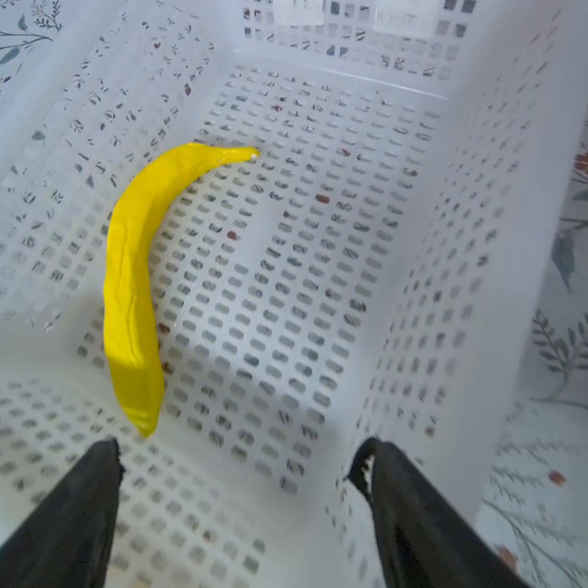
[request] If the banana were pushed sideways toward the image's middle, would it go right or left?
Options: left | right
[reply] right
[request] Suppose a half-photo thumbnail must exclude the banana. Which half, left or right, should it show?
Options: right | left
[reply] right
